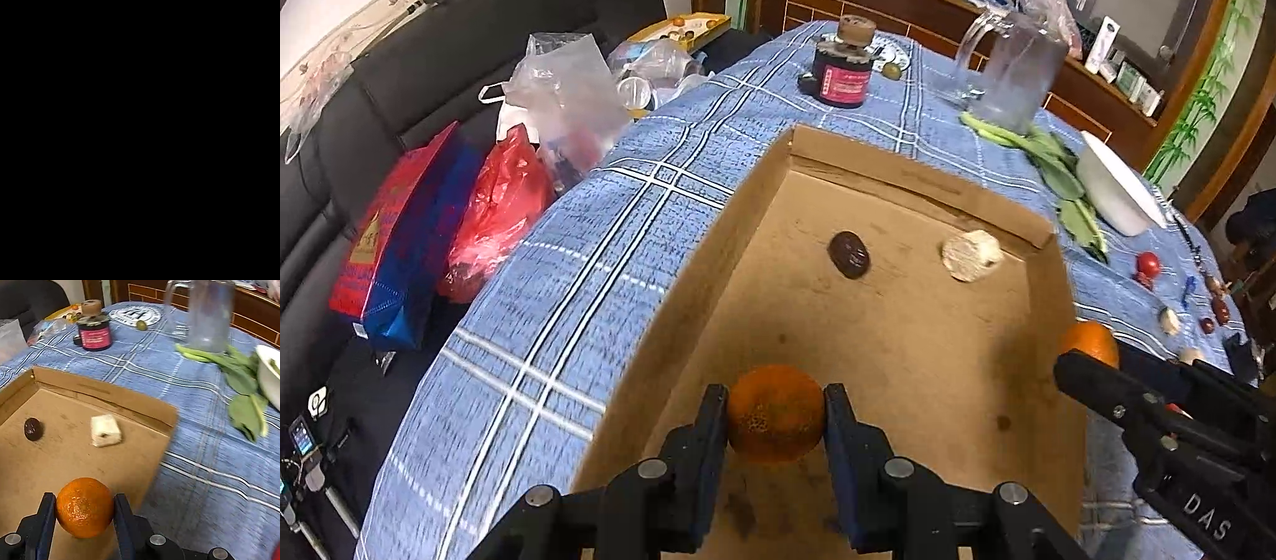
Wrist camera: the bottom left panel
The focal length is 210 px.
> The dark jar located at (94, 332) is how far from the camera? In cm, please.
Roughly 33.4 centimetres.
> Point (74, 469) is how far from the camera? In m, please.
It's 0.194 metres away.
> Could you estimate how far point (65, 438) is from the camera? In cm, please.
21.9 centimetres from the camera.
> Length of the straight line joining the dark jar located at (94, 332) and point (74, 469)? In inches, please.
9.5 inches
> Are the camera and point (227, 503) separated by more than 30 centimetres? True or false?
False
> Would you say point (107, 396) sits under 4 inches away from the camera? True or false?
False
